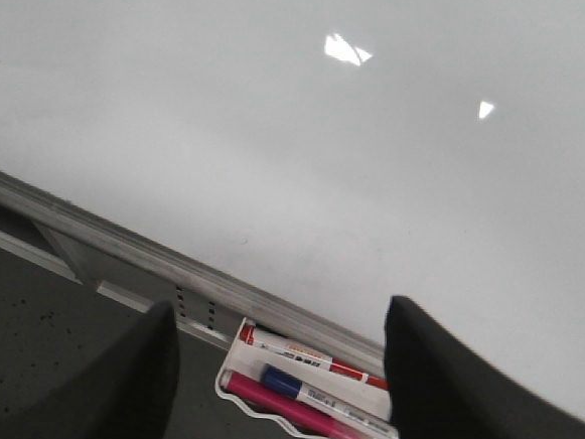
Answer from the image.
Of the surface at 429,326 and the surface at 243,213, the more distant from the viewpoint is the surface at 243,213.
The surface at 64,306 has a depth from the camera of 1.079 metres.
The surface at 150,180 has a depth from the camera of 0.272 metres.
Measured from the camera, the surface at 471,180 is 0.242 metres away.
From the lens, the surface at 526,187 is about 0.239 metres away.
